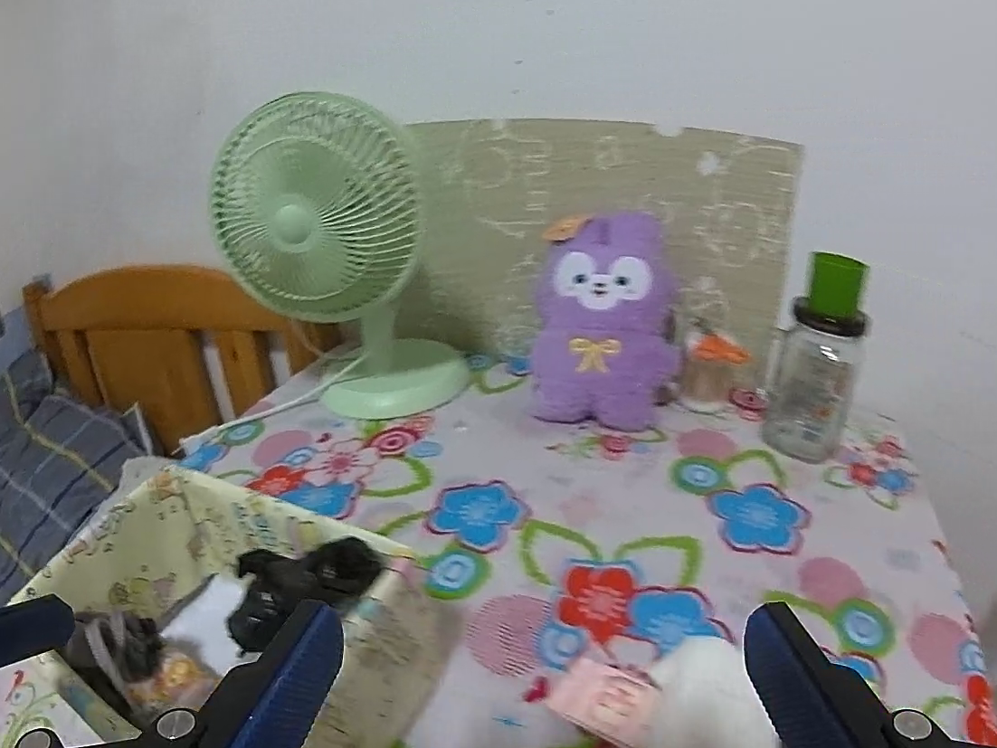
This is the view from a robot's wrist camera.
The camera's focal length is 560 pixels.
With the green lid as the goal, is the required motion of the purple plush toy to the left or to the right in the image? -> right
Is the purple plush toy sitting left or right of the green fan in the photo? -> right
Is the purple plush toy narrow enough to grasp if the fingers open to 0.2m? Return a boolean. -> true
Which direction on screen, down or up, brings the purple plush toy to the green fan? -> up
